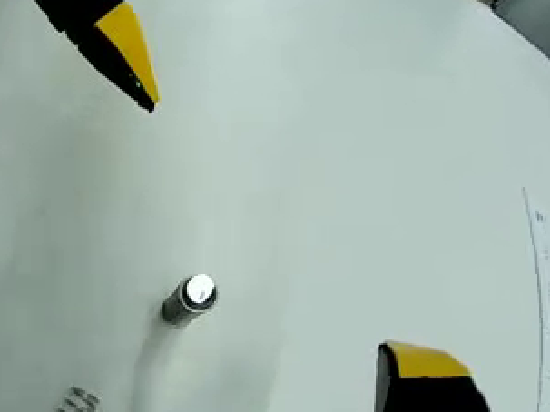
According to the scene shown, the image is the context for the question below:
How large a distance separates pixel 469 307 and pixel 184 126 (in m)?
0.252

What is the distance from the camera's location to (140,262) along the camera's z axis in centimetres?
19.0

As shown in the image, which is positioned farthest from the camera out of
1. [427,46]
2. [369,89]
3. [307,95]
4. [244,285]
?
[427,46]

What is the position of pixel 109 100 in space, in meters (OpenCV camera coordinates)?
(-0.104, -0.068, 0.221)

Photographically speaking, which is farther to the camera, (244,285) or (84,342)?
(244,285)

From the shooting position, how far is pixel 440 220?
289 mm

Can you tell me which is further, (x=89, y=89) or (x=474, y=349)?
(x=474, y=349)

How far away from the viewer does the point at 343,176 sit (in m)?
0.267

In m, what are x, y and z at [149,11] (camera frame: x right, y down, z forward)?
(-0.095, -0.158, 0.269)

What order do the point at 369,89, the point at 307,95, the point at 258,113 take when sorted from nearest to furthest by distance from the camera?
the point at 258,113, the point at 307,95, the point at 369,89

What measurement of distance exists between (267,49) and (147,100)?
165mm

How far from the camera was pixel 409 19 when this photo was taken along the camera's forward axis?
427 mm

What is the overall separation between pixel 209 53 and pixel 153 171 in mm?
114

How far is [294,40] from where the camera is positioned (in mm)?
314

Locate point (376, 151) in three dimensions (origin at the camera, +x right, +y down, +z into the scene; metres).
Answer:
(0.081, -0.040, 0.291)

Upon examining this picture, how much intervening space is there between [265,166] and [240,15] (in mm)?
153

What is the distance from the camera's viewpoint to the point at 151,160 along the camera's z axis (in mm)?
216

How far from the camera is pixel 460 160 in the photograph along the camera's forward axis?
33.4 cm

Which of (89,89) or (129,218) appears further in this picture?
(89,89)

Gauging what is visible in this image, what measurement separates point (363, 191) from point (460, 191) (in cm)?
11.4

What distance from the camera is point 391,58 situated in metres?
0.362

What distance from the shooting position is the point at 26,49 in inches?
8.34

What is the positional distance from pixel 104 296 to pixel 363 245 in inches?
6.39
